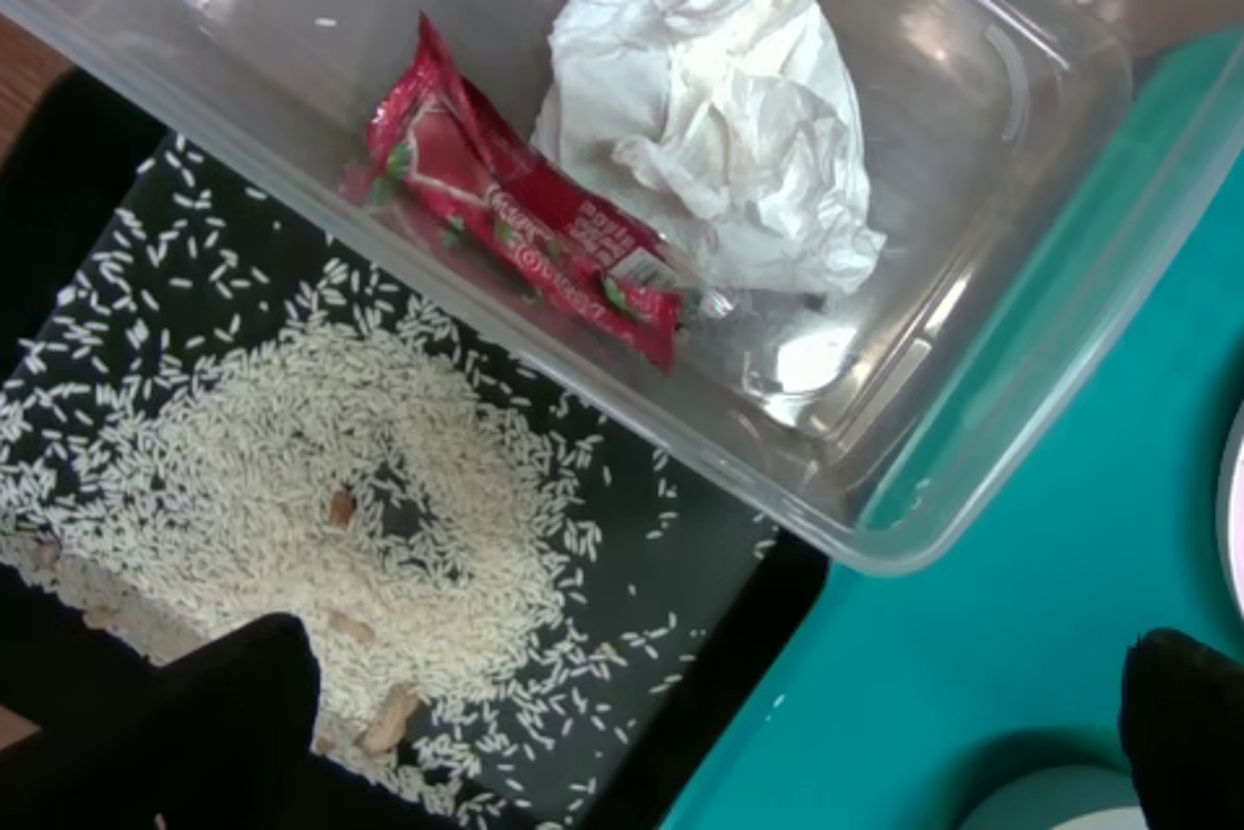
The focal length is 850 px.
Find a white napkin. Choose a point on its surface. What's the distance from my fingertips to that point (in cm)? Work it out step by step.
Where the fingertips would meet: pixel (717, 662), depth ≈ 9.5 cm
White napkin: pixel (701, 110), depth ≈ 25.3 cm
Ahead = object depth - fingertip depth = 25.3 - 9.5 = 15.8 cm
Right of the fingertips ≈ -0.6 cm
Down from the fingertips ≈ -10.9 cm
Distance = √(ahead² + right² + down²) = √(15.8² + (-0.6)² + (-10.9)²) = 19.2 cm
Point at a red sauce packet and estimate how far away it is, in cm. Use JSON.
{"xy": [487, 183], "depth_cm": 24.4}
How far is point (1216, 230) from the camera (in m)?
0.302
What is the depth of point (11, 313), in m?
0.270
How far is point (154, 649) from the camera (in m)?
0.289
